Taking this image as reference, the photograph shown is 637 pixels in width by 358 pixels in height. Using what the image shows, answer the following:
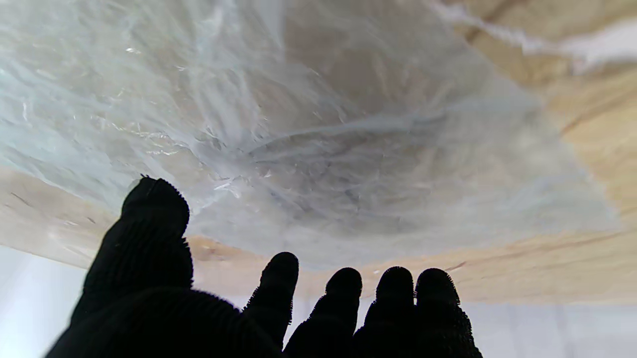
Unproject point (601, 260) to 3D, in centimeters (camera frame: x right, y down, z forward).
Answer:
(22.7, 5.6, 20.8)

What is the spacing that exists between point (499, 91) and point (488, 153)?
37 millimetres

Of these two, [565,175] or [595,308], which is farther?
[595,308]

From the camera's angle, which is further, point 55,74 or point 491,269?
point 491,269

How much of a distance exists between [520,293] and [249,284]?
429 millimetres

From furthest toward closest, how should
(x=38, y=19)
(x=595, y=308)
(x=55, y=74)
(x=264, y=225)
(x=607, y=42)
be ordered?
(x=595, y=308), (x=264, y=225), (x=55, y=74), (x=38, y=19), (x=607, y=42)

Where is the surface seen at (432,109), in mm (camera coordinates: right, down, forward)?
(50, -32, 111)

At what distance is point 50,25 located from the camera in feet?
0.340

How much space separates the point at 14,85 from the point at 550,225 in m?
0.321

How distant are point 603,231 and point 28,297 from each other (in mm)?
1539

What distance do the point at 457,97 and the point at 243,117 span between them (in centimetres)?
9.3

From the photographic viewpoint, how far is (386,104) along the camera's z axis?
11.3cm

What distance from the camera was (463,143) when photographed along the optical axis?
12.5 cm

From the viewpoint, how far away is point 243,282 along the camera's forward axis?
1.703 ft

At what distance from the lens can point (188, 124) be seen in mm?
143

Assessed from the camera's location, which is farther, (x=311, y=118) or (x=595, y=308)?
(x=595, y=308)

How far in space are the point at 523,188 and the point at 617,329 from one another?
329 mm

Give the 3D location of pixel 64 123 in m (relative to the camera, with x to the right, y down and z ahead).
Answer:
(-0.146, -0.038, 0.159)

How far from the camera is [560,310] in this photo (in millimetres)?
341

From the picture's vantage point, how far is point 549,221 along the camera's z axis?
0.171 m

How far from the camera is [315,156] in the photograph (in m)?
0.150

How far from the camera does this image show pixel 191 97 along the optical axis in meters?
0.126

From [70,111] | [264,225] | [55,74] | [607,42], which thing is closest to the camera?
[607,42]
